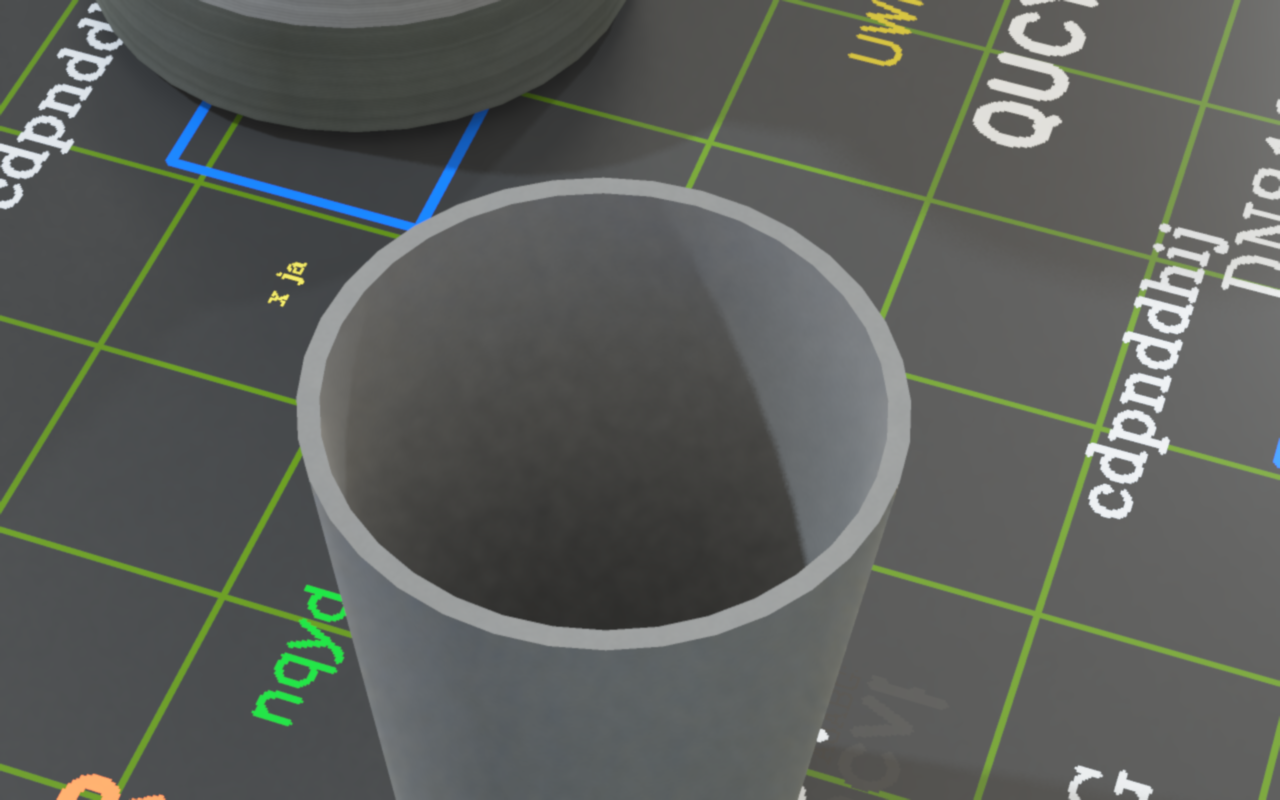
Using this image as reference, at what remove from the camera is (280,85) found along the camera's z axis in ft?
1.928

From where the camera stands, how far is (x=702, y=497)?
47.1 cm

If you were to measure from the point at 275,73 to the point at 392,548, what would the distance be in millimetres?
159

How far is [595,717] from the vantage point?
15.75 inches

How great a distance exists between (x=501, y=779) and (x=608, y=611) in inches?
3.07

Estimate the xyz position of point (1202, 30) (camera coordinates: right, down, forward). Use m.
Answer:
(0.112, -0.074, 0.624)

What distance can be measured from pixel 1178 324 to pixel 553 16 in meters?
0.131

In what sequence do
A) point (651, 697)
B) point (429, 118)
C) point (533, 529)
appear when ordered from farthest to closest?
point (429, 118)
point (533, 529)
point (651, 697)

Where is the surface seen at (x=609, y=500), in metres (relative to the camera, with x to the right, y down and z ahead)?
(-0.005, 0.015, 0.477)

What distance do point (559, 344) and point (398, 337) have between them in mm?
29

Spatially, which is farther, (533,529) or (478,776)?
(533,529)

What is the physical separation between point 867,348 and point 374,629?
76mm

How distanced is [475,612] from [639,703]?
0.084 ft

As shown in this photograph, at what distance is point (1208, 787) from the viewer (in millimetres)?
509

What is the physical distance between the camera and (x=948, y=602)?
1.744 feet

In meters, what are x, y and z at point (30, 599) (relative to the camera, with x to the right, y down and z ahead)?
(-0.103, 0.034, 0.528)

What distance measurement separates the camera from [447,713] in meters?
0.412

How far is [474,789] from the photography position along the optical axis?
0.426 m

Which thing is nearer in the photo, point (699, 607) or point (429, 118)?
point (699, 607)

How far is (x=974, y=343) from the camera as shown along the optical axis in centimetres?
57.0

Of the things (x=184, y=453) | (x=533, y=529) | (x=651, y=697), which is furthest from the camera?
(x=184, y=453)

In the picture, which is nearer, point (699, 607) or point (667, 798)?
point (667, 798)

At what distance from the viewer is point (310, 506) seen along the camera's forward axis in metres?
0.542
